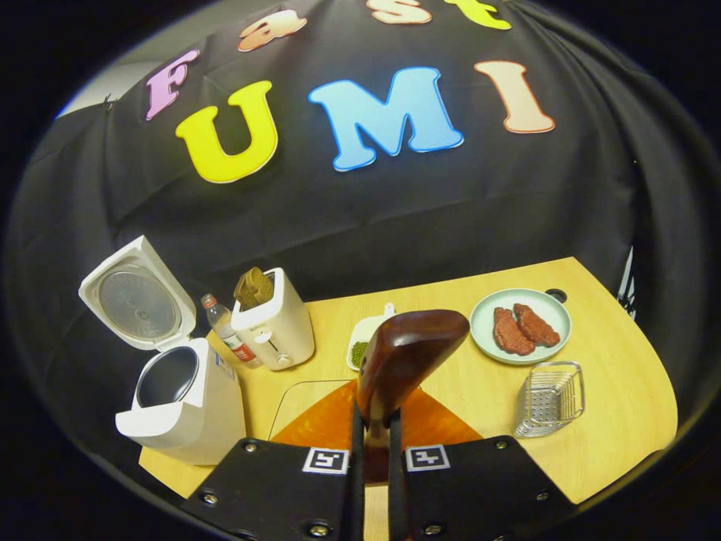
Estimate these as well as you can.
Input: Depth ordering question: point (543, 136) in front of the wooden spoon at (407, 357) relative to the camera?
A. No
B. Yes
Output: A
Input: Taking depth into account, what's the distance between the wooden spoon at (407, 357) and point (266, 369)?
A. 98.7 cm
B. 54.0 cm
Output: B
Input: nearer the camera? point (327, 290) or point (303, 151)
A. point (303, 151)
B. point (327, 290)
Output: A
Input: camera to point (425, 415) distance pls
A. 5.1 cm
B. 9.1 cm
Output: B
